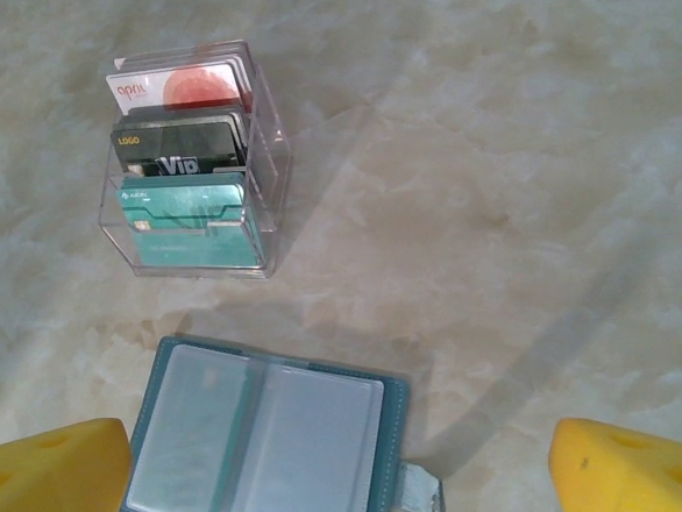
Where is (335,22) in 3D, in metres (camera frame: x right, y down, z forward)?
(-0.004, -0.184, 0.365)

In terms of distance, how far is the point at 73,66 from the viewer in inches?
16.98

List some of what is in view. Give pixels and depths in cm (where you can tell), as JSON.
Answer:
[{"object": "teal-green card", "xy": [192, 224], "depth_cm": 28.1}, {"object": "dark card", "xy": [180, 148], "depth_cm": 28.1}, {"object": "card holder", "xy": [262, 452], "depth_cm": 24.4}, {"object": "clear plastic box", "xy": [270, 160]}, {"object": "marbled table", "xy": [524, 218], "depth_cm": 26.7}, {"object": "red-and-white card", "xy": [180, 89], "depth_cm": 27.6}]

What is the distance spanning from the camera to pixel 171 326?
29.8cm

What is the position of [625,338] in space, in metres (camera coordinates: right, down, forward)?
(0.144, 0.042, 0.230)

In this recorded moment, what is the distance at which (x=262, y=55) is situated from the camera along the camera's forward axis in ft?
1.221

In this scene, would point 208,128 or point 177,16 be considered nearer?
point 208,128

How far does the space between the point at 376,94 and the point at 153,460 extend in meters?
0.277

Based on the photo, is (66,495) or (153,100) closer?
(66,495)

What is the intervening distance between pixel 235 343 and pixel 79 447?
0.682ft

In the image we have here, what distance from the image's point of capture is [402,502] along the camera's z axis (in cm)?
22.3

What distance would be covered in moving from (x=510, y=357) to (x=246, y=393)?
0.147 m

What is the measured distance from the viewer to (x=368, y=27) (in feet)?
1.164

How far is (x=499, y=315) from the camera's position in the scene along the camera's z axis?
25.0 cm

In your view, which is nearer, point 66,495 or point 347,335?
point 66,495

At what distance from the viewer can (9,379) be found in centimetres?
31.4

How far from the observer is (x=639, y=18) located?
0.298 meters

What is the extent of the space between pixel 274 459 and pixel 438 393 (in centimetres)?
9.4
